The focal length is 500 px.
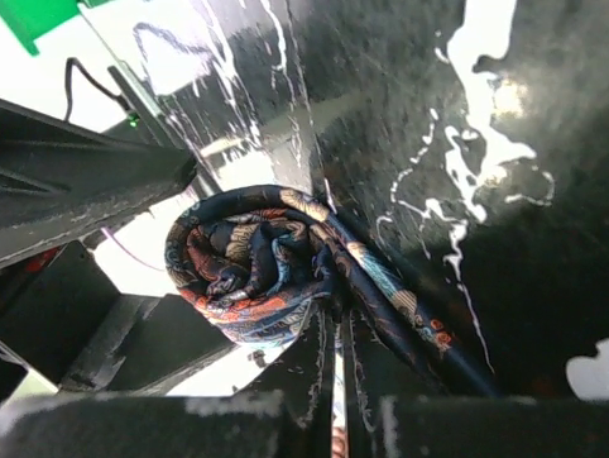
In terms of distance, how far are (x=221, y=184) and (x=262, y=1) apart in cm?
22.9

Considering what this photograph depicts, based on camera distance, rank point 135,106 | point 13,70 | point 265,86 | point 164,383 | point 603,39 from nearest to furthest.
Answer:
point 603,39
point 265,86
point 164,383
point 135,106
point 13,70

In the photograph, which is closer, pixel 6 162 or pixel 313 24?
pixel 313 24

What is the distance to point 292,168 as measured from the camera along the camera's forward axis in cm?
14.3

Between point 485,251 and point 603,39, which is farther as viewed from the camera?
point 485,251

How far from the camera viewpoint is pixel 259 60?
112 millimetres

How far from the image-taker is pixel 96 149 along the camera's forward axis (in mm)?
158

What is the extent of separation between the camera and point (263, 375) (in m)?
0.091

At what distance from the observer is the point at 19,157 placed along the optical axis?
16.2 cm

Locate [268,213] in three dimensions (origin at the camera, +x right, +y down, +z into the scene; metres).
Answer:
(-0.010, -0.005, 0.148)

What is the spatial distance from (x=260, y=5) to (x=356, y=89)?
0.030 meters

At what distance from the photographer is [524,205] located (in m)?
0.057

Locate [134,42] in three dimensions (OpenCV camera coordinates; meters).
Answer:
(-0.094, -0.104, 0.286)

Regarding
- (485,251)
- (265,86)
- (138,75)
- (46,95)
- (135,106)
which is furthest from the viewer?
(46,95)

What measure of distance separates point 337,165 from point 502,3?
0.064 m

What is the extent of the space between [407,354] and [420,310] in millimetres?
11

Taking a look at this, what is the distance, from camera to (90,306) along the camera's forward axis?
0.738 ft

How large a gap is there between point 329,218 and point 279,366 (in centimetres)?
4.8

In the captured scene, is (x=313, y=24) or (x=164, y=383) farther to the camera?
(x=164, y=383)

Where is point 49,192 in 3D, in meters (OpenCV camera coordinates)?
(-0.072, -0.010, 0.147)

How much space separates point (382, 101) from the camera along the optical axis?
73 millimetres

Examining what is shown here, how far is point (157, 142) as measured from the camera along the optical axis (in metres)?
0.470

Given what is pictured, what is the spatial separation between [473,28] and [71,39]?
527 mm
